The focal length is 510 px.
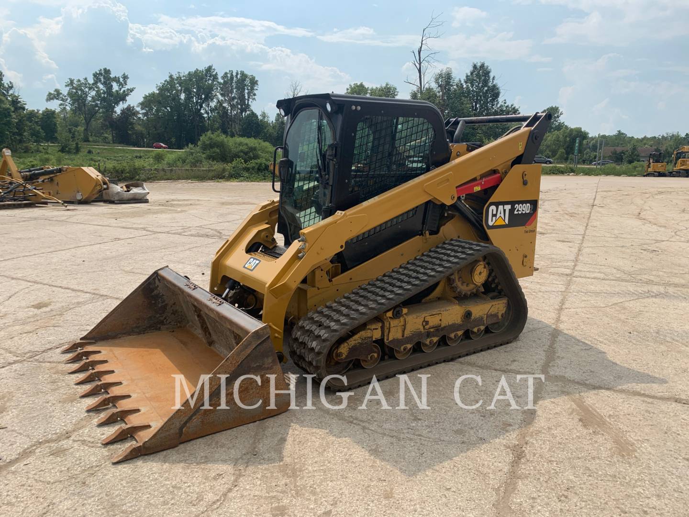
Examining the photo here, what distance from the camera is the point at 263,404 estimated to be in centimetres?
334

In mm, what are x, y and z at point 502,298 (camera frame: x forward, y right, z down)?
(4680, 1452, 372)

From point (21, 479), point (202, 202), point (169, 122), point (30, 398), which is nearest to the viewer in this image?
point (21, 479)

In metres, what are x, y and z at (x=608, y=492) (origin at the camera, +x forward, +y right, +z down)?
(2.69, 1.40, 1.24)

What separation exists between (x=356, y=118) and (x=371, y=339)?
1.75m

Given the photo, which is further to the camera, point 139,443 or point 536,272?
point 536,272

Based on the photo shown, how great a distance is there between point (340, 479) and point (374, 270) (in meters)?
1.98

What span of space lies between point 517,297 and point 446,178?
134 centimetres

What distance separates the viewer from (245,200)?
58.5ft

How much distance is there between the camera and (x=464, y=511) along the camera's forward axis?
8.32 ft

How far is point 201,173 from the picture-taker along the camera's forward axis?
2844cm

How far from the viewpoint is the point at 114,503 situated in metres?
2.57

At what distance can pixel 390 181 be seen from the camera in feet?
14.6

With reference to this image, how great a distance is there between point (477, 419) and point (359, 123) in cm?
241

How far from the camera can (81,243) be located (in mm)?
9352

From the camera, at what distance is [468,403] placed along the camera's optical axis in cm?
364

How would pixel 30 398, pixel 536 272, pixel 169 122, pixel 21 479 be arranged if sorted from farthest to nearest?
1. pixel 169 122
2. pixel 536 272
3. pixel 30 398
4. pixel 21 479

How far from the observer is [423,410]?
3537 millimetres

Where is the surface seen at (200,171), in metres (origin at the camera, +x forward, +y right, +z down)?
(28.55, -8.08, -4.91)

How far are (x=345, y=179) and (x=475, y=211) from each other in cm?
160

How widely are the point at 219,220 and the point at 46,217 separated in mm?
4413

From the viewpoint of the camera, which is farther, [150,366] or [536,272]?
[536,272]

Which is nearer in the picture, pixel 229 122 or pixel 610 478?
pixel 610 478
